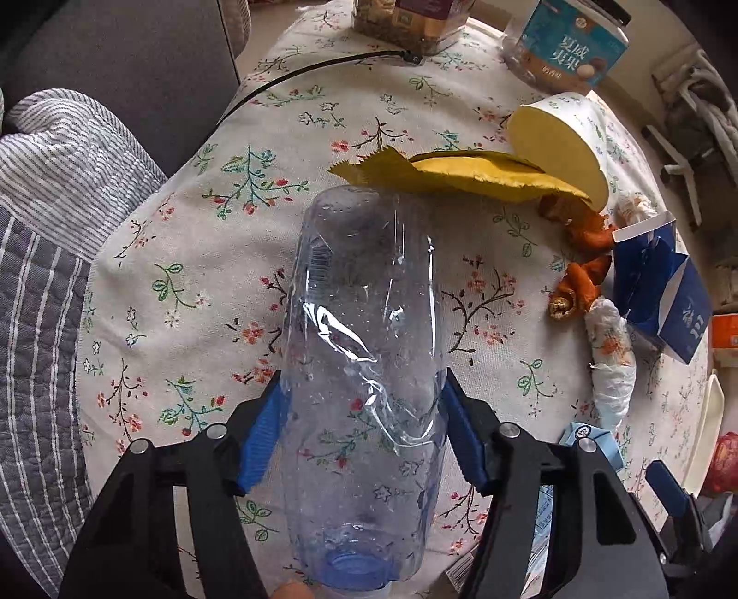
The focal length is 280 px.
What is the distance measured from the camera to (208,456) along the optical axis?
0.207 ft

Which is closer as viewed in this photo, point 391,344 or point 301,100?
point 391,344

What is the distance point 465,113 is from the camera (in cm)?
16.4

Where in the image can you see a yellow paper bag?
(461, 177)

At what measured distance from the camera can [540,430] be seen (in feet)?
0.42

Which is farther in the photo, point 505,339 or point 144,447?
point 505,339

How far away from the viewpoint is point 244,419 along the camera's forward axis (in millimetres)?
82

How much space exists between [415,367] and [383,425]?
1.04 inches

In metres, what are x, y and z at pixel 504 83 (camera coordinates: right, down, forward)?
(0.130, -0.205, 0.177)

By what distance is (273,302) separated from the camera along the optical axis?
0.13m

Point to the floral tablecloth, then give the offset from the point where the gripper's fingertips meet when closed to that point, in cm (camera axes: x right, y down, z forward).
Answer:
(185, 258), offset (-9.4, -6.0, -0.3)

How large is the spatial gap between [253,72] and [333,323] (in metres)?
0.22

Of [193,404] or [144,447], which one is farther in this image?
[193,404]

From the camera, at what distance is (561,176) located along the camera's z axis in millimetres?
135

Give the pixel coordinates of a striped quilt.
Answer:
[60,194]

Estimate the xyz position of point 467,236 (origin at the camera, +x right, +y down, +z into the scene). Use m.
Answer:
(0.057, -0.038, 0.146)

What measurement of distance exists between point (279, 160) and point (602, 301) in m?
0.21

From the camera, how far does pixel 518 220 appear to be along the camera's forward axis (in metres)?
0.15

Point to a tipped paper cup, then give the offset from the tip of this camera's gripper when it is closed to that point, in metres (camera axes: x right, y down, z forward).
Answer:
(558, 138), offset (0.116, -0.134, -0.013)

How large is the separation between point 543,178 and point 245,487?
16.6 cm

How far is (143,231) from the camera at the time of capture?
12.6 centimetres
